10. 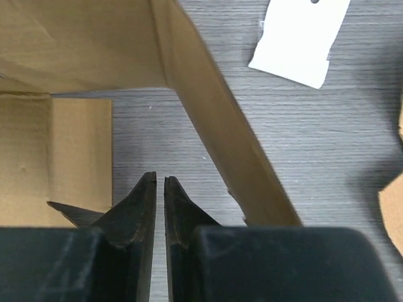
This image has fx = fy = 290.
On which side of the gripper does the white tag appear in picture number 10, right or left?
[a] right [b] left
[a] right

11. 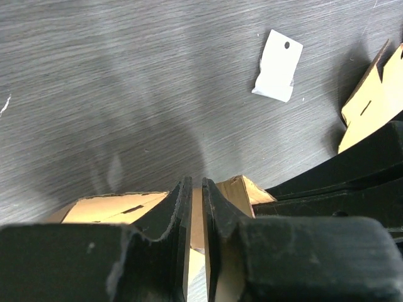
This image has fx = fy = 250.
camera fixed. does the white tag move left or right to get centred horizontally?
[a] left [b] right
[a] left

